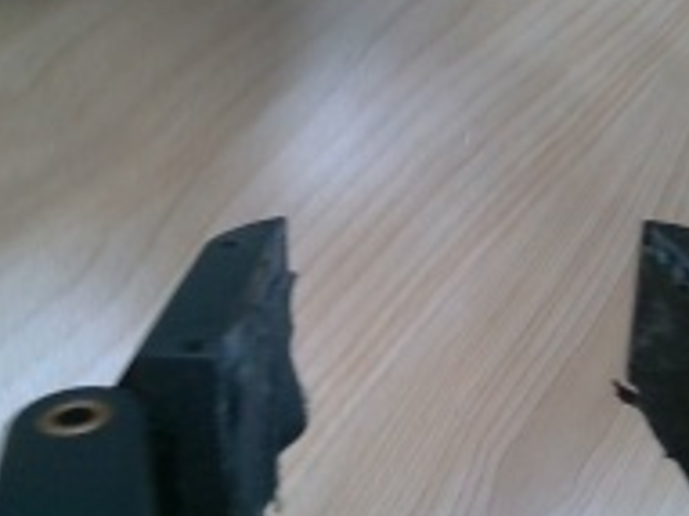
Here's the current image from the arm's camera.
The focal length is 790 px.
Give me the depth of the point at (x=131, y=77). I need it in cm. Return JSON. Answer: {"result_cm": 23.3}
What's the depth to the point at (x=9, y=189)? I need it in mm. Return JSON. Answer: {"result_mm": 208}
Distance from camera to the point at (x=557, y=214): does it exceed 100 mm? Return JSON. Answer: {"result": true}
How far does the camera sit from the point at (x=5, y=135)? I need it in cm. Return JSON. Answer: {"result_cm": 21.5}
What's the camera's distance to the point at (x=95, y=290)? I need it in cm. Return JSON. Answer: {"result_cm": 20.4}
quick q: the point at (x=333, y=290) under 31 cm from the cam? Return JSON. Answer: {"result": true}
